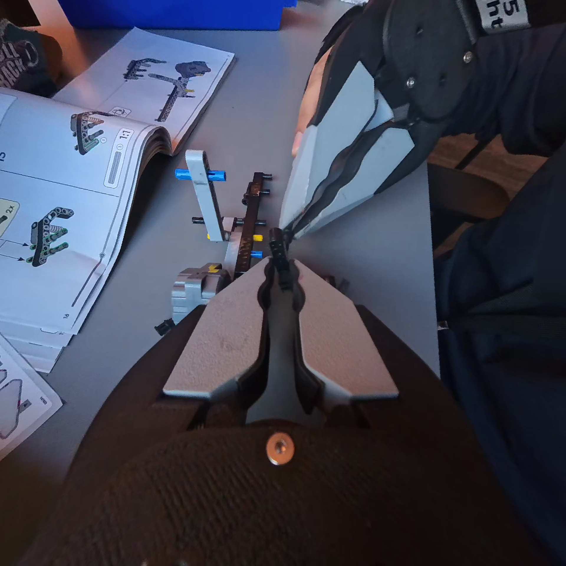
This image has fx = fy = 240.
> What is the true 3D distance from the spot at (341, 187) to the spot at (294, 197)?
about 3 cm
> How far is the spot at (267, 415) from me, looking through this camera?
about 14 cm
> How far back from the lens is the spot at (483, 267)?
about 22 cm
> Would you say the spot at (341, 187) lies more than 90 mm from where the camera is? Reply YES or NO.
YES
